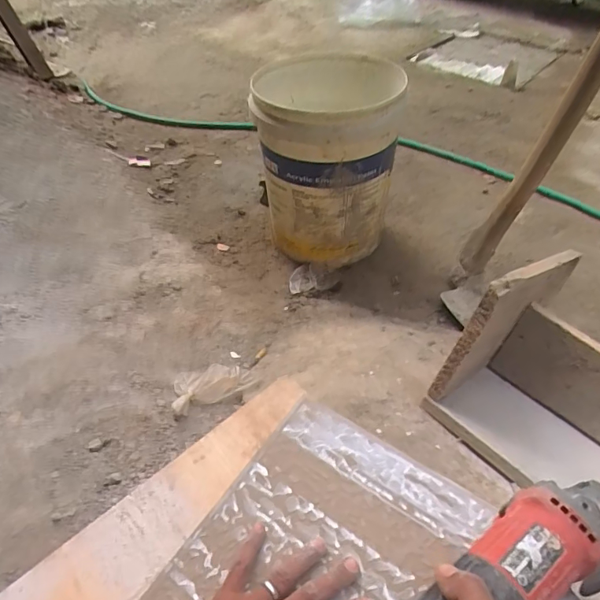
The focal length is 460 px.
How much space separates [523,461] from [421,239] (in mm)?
717

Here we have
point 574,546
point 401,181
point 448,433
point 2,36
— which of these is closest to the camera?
point 574,546

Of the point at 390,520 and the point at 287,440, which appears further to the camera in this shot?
the point at 287,440

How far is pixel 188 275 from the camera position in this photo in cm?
93.7

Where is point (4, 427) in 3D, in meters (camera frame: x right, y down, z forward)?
(-0.378, 0.164, 0.587)

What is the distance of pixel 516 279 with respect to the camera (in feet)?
1.807

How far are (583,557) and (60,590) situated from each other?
1.416 feet

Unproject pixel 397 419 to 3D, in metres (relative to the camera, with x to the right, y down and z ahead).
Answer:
(0.123, 0.151, 0.581)

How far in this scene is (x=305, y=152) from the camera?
0.868 meters

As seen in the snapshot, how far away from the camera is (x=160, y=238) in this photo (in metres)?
1.038

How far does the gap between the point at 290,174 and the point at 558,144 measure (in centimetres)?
47.0

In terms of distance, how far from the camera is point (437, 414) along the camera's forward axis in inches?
23.49

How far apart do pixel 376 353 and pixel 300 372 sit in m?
0.125

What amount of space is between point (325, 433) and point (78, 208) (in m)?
0.946

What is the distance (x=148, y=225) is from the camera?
1079mm

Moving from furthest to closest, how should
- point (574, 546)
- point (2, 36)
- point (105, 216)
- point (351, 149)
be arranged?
point (2, 36) > point (105, 216) > point (351, 149) > point (574, 546)

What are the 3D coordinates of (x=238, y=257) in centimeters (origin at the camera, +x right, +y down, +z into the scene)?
(-14.8, -10.1, 109.7)

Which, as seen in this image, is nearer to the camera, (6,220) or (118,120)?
(6,220)

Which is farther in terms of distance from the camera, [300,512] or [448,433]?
[448,433]

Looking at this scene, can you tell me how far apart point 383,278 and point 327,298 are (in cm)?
14.5

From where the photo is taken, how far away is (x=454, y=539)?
41.2 centimetres

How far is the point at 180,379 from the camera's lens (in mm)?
694

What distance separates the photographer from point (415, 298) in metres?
1.024
